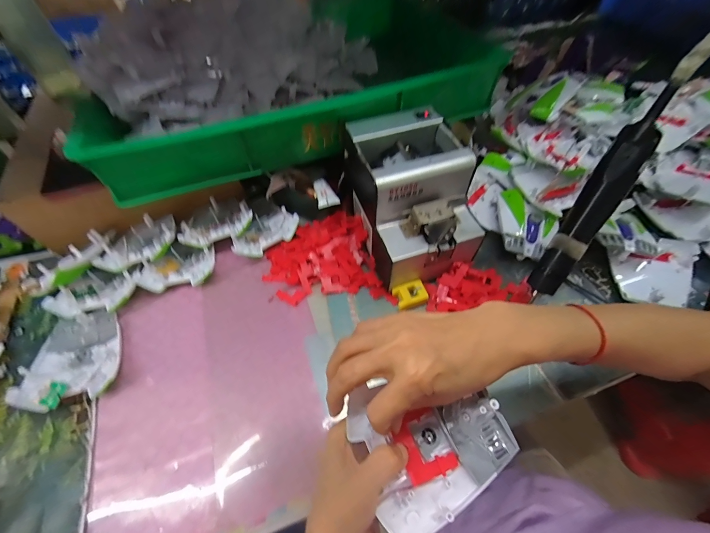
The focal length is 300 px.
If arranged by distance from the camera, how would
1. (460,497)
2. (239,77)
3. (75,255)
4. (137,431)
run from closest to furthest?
(460,497) → (137,431) → (75,255) → (239,77)

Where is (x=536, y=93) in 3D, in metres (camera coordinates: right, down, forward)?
(0.293, -0.279, 0.489)

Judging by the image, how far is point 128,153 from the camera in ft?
1.079

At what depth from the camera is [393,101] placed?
0.393 meters

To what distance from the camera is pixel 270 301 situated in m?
0.410

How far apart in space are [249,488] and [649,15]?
1.250 m

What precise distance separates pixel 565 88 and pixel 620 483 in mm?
1116

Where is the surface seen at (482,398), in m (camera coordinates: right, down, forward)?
(0.100, 0.103, 0.237)

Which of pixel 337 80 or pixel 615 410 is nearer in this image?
pixel 337 80

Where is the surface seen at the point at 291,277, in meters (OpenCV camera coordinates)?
(-0.088, 0.015, 0.416)

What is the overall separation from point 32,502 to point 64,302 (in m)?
0.215

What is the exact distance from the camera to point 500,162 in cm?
48.4

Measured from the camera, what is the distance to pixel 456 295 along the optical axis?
38.7 cm

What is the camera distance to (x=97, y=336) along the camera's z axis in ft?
1.240

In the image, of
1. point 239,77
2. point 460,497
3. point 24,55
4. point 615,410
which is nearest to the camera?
point 460,497

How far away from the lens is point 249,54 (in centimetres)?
42.5

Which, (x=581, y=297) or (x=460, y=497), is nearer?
(x=460, y=497)

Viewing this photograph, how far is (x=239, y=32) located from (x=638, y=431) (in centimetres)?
131.0

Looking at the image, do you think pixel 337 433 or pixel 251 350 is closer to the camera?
pixel 337 433

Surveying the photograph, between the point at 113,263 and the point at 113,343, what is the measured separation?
108 millimetres

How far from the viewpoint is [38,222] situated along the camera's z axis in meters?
0.404

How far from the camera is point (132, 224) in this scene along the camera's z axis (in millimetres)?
455

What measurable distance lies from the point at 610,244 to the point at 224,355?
509 millimetres
